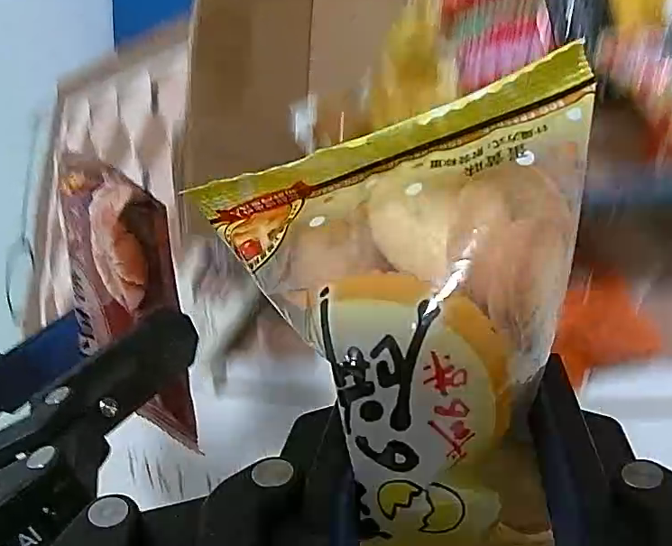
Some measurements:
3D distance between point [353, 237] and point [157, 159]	17.3in.
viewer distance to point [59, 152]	23.7in.
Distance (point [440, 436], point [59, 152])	25.5in.
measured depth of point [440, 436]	3.3in.
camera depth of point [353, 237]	3.6in.
